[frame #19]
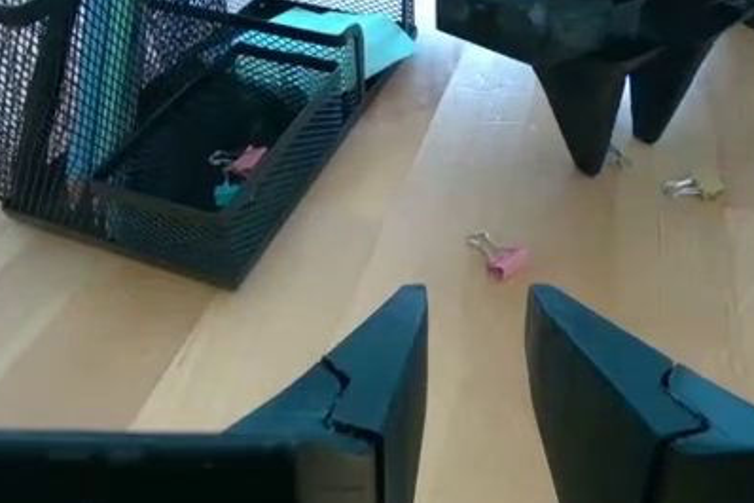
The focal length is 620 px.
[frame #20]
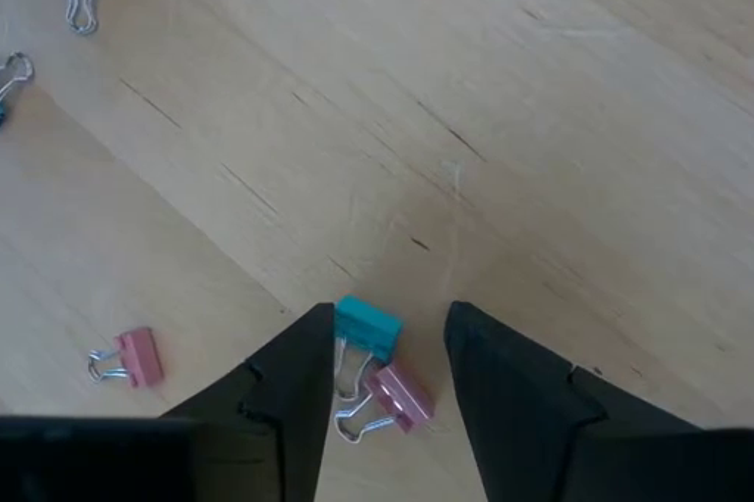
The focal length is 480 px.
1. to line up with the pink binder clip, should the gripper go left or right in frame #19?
Right.
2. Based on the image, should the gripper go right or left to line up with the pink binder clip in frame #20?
Left.
